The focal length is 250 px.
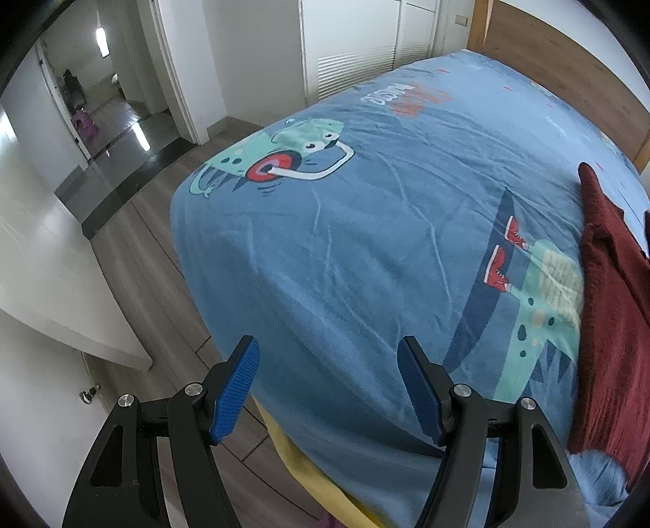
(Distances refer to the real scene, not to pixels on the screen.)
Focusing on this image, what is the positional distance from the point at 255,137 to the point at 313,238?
23.6 centimetres

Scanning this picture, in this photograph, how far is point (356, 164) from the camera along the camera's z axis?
27.9cm

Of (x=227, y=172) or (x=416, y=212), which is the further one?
(x=227, y=172)

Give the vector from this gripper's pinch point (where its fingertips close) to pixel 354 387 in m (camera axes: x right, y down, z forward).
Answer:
(0.020, 0.054, 0.050)

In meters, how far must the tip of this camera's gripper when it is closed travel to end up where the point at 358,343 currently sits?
0.07

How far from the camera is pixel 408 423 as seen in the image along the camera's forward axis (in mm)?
163

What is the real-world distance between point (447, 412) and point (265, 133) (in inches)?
16.29

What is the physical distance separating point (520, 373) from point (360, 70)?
1.23 m

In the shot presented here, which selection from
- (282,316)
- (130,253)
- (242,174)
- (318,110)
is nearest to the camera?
(282,316)

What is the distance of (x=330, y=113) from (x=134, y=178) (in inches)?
57.77

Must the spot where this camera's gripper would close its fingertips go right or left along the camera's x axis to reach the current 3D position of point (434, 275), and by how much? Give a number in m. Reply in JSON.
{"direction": "right", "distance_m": 0.092}

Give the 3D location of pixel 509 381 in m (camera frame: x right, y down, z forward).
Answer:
(0.152, 0.092, 0.156)

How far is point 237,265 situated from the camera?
0.23 m

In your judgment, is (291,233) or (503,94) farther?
(503,94)

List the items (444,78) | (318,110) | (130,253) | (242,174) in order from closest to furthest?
(242,174) → (318,110) → (444,78) → (130,253)

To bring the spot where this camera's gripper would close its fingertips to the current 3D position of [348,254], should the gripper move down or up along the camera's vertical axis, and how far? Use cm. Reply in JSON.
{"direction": "up", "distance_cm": 5.1}

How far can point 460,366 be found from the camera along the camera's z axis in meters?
0.17

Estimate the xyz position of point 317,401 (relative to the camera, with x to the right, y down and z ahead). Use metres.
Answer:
(-0.009, 0.107, 0.190)

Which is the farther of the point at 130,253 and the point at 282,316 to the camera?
the point at 130,253

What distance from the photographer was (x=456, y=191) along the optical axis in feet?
0.83

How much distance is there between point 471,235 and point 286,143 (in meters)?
0.26

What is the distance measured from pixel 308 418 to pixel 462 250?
0.681 feet

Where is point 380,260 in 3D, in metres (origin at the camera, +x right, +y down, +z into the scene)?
(0.045, -0.011, 0.216)

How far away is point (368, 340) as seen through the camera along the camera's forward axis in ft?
0.62

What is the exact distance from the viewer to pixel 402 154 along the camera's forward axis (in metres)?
0.29

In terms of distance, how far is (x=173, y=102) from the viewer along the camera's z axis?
92.2 centimetres

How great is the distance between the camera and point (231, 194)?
0.883 ft
